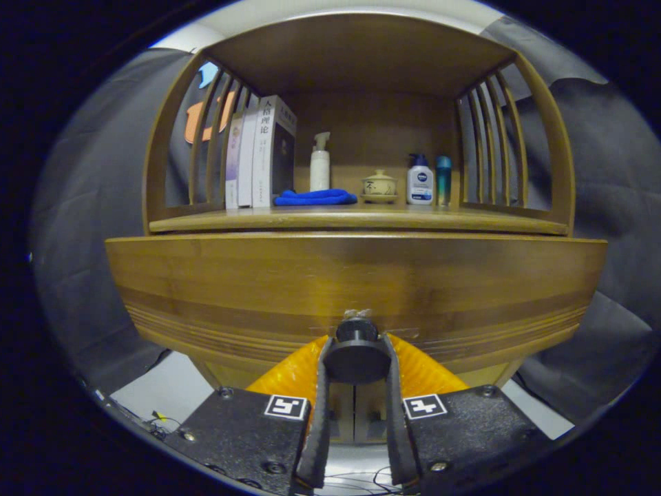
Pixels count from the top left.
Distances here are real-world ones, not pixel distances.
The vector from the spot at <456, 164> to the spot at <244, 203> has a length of 49.6 centimeters.
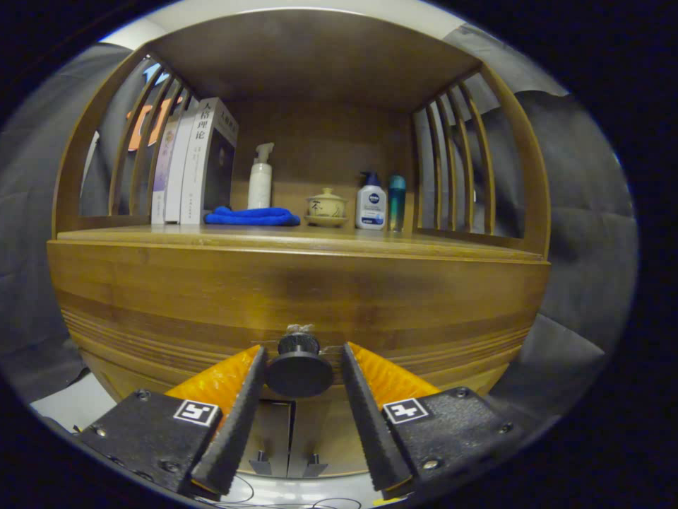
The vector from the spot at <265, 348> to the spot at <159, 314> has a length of 8.1 centimeters.
